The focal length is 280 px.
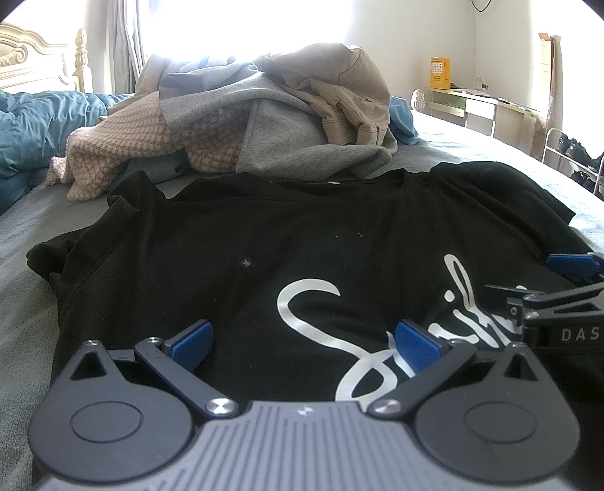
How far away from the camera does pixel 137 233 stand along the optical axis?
0.192 m

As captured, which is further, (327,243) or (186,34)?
(186,34)

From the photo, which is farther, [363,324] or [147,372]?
[363,324]

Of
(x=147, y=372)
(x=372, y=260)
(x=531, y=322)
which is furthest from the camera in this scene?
(x=372, y=260)

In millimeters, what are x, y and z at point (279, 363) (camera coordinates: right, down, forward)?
(-14, 49, 127)

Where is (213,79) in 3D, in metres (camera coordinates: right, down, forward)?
(-0.142, -0.270, 0.341)

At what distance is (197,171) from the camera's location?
0.365m

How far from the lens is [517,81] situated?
1432 mm

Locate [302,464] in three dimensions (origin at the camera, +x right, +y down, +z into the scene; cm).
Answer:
(-0.1, 4.1, 4.6)

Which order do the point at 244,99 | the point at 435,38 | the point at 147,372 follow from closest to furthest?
1. the point at 147,372
2. the point at 244,99
3. the point at 435,38

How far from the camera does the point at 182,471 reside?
41mm

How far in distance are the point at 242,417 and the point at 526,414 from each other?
7.2 centimetres

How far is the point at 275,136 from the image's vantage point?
32.3cm

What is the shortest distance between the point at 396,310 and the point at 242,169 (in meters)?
0.241

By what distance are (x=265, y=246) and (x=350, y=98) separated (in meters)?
0.298

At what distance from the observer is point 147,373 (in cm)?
7.9

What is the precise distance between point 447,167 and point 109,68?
237.8cm

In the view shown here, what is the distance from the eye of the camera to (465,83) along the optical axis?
1.890m

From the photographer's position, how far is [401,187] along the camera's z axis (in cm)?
28.8

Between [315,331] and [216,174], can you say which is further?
[216,174]

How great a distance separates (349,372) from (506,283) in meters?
0.140

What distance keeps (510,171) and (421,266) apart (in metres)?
0.213

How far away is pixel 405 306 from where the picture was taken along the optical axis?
6.39 inches
